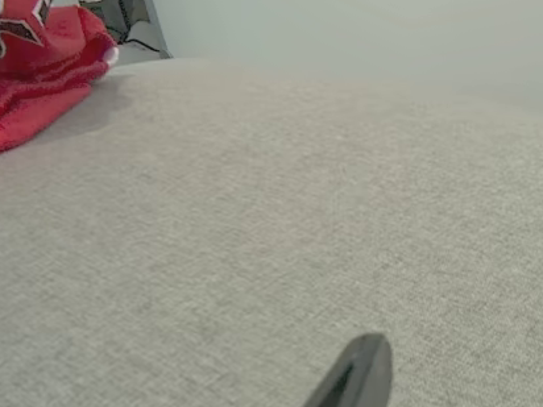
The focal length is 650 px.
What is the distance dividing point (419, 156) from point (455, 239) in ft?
0.279

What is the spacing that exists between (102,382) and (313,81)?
1.008 feet

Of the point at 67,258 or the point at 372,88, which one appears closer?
the point at 67,258

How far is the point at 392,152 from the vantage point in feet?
1.048

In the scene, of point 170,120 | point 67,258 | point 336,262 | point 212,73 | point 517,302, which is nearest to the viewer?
point 517,302

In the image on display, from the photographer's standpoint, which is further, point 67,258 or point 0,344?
point 67,258

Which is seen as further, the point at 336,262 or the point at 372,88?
the point at 372,88

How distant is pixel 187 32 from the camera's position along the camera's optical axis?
1155 millimetres

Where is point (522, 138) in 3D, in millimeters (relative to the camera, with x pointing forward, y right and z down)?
(320, 124, -35)

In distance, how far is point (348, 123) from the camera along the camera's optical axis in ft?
1.207

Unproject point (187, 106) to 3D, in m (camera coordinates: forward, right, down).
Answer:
(0.441, -0.046, -0.057)

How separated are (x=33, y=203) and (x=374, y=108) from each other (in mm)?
179

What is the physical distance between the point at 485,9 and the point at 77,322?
0.597 meters

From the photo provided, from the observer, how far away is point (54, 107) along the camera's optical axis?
0.459 metres

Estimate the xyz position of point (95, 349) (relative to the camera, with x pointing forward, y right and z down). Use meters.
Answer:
(0.221, -0.052, 0.046)

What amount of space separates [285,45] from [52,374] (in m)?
0.817

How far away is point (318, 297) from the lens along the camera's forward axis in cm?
21.8

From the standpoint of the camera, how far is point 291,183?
303 millimetres

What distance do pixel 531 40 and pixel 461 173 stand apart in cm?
45.5

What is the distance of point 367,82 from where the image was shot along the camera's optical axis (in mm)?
454

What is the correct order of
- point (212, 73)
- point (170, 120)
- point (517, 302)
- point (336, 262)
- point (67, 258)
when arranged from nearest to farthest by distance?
point (517, 302)
point (336, 262)
point (67, 258)
point (170, 120)
point (212, 73)

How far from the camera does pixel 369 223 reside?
25.4cm

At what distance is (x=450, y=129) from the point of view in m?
0.342
